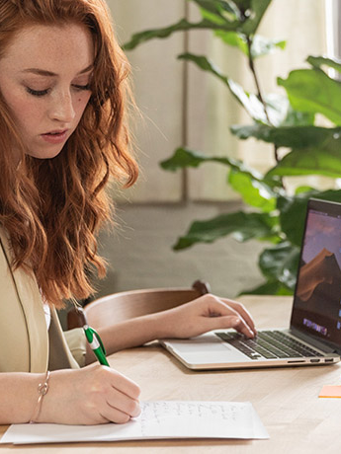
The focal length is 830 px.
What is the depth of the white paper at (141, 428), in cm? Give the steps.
Opposite edges: (9, 426), (261, 421)
True span ≈ 31.4 cm
Apparent span = sqrt((261 - 9)^2 + (426 - 421)^2) = 252 px
Depth = focal length * true span / apparent span = 830 * 31.4 / 252 = 103.4 cm
